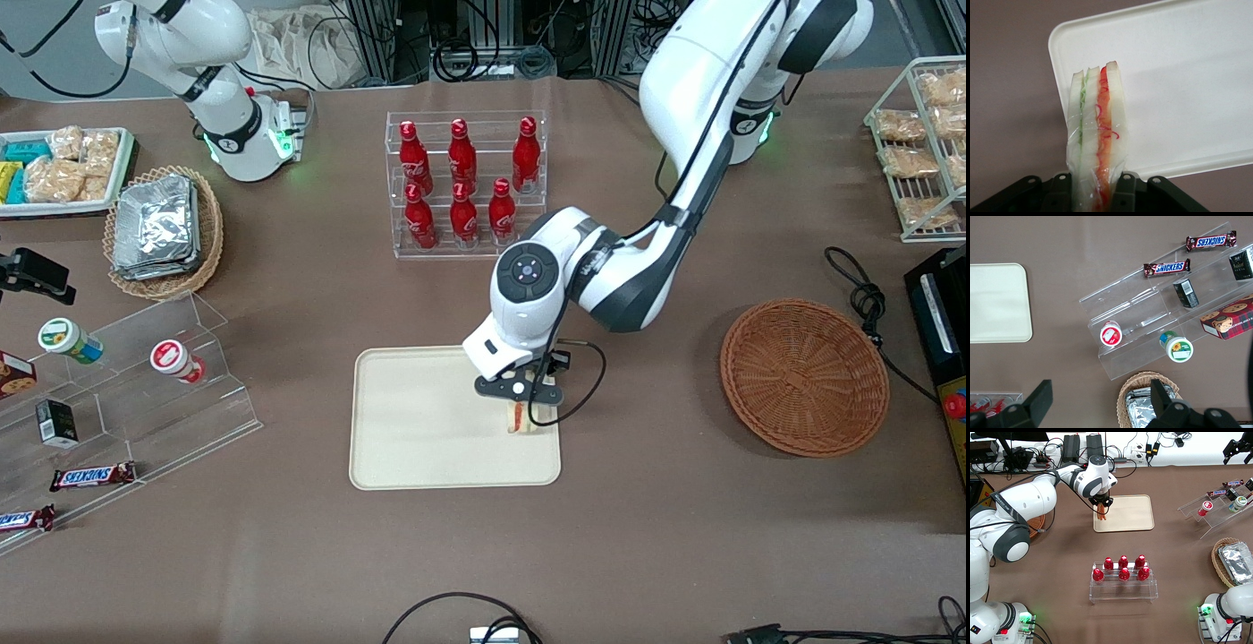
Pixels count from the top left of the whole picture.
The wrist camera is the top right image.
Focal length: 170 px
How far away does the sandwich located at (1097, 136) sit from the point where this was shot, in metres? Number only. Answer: 0.133
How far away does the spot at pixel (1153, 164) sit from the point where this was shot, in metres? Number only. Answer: 0.287
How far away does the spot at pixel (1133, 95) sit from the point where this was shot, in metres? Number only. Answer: 0.272
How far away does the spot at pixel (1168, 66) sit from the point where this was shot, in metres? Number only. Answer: 0.264
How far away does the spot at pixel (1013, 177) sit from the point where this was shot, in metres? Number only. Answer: 0.300
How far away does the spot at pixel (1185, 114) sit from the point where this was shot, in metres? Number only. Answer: 0.274
